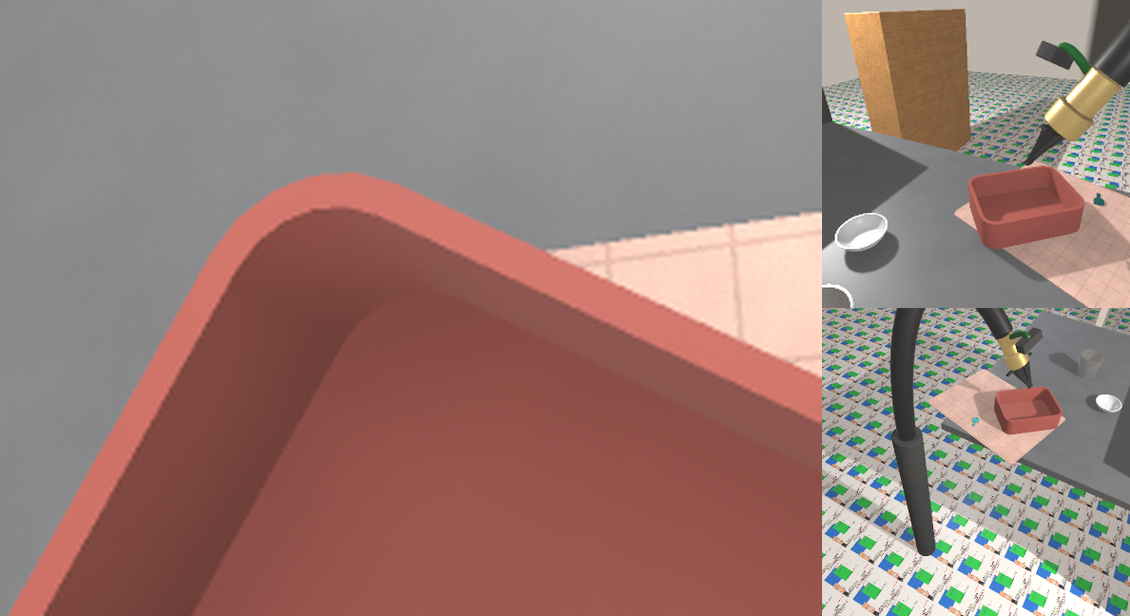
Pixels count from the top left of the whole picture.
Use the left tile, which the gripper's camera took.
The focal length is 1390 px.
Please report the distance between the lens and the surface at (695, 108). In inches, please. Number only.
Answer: 11.6
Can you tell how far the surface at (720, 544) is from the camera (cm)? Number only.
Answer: 26.2
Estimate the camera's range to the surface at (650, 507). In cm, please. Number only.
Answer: 26.8
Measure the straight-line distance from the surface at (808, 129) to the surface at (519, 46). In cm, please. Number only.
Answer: 6.7
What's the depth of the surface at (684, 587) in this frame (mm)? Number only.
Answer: 262
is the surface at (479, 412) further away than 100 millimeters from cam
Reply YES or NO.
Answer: YES
